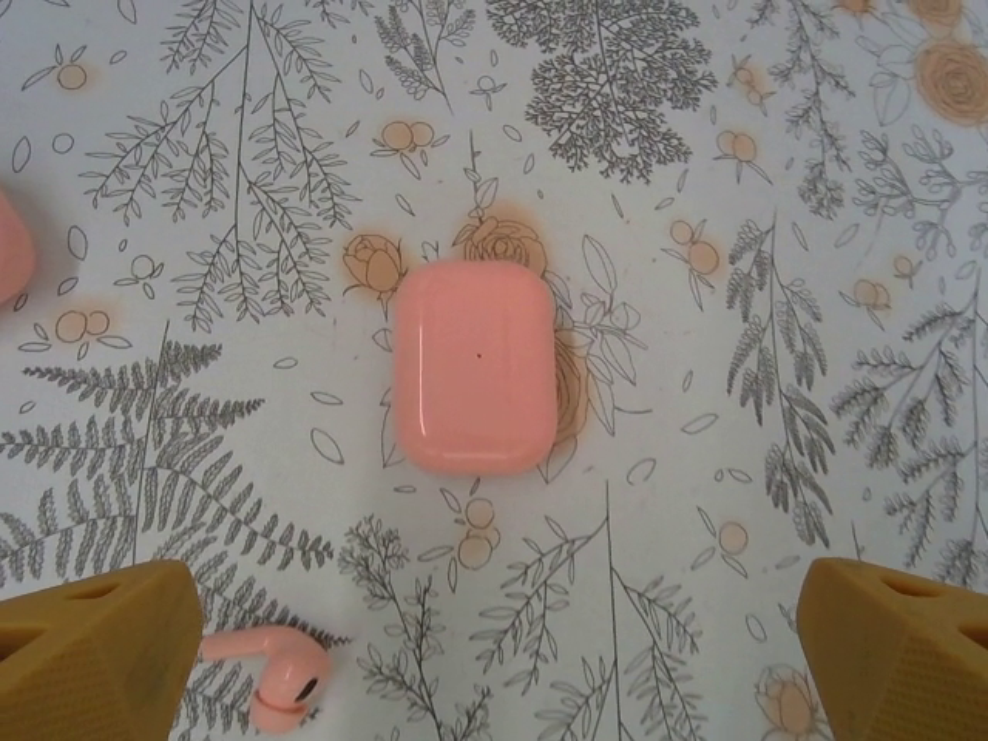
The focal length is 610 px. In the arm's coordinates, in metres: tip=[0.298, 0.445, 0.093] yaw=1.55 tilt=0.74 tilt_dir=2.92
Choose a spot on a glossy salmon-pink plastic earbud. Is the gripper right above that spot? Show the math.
Glossy salmon-pink plastic earbud: pixel (280, 683)
Where the gripper would land: (449, 567)
Error right in the image ≈ -0.040 m
Error up in the image ≈ -0.025 m
Image right, in the arm's axes = (cos(yaw), sin(yaw)) = (cos(1.55), sin(1.55)) = (0.021, 1.000)
Image up, in the arm's axes = (-sin(yaw), cos(yaw)) = (-1.000, 0.021)
Move = error right × image right + error up × image up = -0.040 × (0.021, 1.000) + (-0.025) × (-1.000, 0.021) = (0.024, -0.041) m
New position = tip + move = (0.298, 0.445) + (0.024, -0.041) = (0.322, 0.404) m
Distance to move = √(0.024² + (-0.041)²) = 0.048 m
Lined up (within 0.02 m)? 0.048 ≥ 0.02, so no
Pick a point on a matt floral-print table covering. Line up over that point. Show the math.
Matt floral-print table covering: pixel (741, 186)
Where the gripper would land: (449, 567)
Error right in the image ≈ 0.100 m
Error up in the image ≈ 0.125 m
Image right, in the arm's axes = (cos(yaw), sin(yaw)) = (cos(1.55), sin(1.55)) = (0.021, 1.000)
Image up, in the arm's axes = (-sin(yaw), cos(yaw)) = (-1.000, 0.021)
Move = error right × image right + error up × image up = 0.100 × (0.021, 1.000) + 0.125 × (-1.000, 0.021) = (-0.123, 0.103) m
New position = tip + move = (0.298, 0.445) + (-0.123, 0.103) = (0.175, 0.548) m
Distance to move = √((-0.123)² + 0.103²) = 0.160 m
Already lined up (within 0.02 m)? 0.160 ≥ 0.02, so no
